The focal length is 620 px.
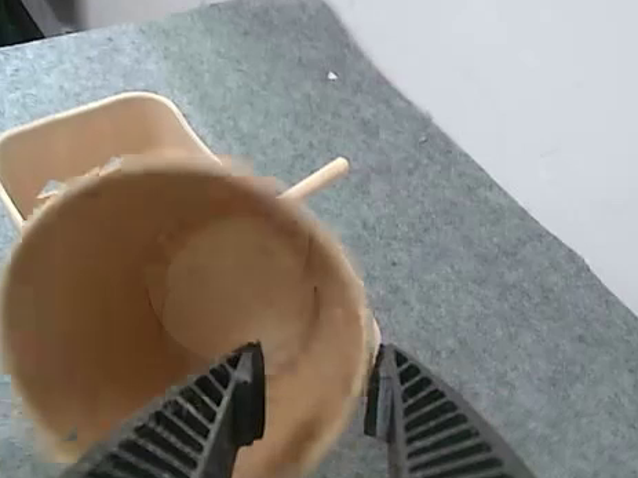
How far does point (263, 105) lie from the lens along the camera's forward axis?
1.653 ft

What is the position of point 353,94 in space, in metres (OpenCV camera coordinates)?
(0.029, -0.123, 0.531)

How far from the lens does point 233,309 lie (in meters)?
0.191

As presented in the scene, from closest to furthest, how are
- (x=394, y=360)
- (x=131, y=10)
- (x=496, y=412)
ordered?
1. (x=394, y=360)
2. (x=496, y=412)
3. (x=131, y=10)

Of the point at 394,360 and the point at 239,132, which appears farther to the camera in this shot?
the point at 239,132

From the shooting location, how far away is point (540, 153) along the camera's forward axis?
450mm

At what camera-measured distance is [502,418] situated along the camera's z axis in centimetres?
36.4

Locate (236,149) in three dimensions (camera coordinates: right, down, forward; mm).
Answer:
(-62, -67, 467)

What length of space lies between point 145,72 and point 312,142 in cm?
15.2

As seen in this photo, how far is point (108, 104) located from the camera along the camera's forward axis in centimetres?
23.8

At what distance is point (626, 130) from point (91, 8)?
3.506 ft

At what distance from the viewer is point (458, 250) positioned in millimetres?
440

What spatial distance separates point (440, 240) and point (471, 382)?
0.356 feet

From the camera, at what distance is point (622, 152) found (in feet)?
1.310

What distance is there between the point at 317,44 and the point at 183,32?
0.120m

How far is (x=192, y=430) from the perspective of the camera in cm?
10.0

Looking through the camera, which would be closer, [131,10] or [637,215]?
[637,215]

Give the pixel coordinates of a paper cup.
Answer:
(181, 312)
